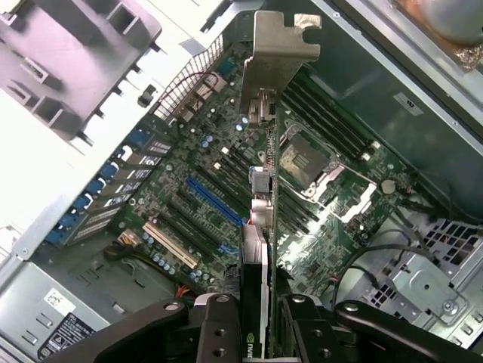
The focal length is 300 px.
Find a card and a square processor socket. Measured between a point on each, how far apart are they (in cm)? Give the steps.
Card: pixel (256, 258), depth ≈ 13.1 cm
Square processor socket: pixel (306, 162), depth ≈ 39.7 cm
Gap across the image ≈ 10.1 cm
Depth gap = 39.7 - 13.1 = 26.6 cm
Distance = sqrt(gap across the image^2 + depth gap^2) = sqrt(10.1^2 + 26.6^2) = 28.5 cm
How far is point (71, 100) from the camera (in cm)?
40.1
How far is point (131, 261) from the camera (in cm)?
36.7
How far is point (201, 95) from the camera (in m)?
0.361
